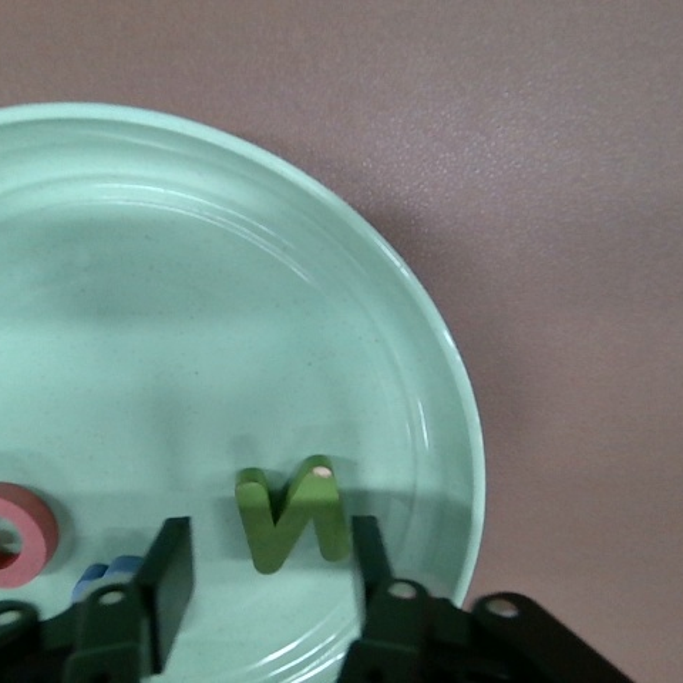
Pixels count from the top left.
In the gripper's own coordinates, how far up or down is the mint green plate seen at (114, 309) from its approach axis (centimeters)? Up: 7.0 centimetres.
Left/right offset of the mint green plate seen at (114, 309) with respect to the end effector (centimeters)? Left: 4.3 centimetres.
